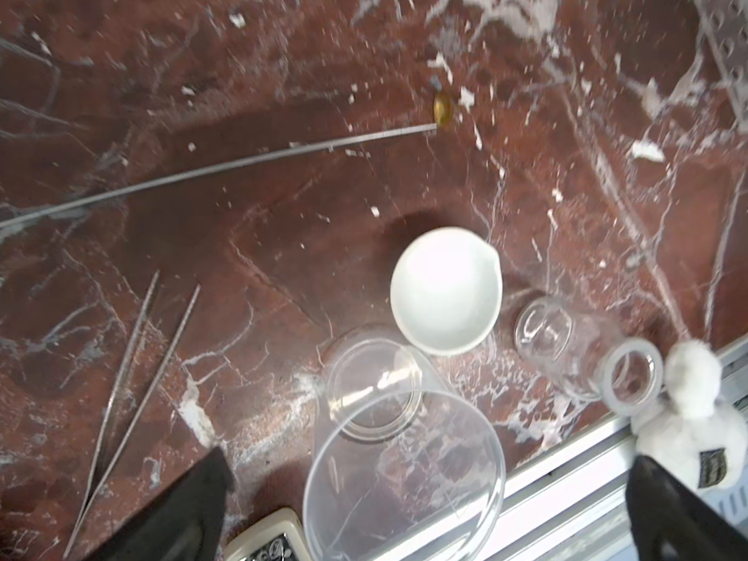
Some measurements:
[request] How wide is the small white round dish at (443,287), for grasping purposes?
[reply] 0.065 meters
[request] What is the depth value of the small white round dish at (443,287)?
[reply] 0.235 meters
